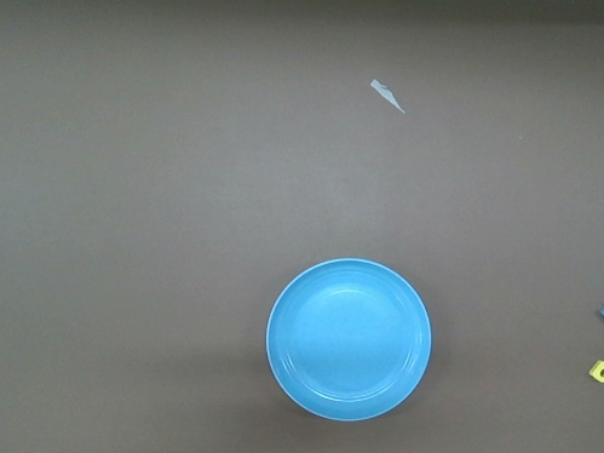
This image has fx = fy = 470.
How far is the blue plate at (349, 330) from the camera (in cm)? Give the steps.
True span ≈ 19.7 cm
Edge pixels: (266, 339), (430, 339)
Span in pixels = 430 - 266 = 164 px
Depth = focal length · true span / span in pixels = 470 · 19.7 / 164 = 56.5 cm
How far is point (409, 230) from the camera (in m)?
0.584
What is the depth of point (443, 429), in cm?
60.3
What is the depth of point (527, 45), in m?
0.574
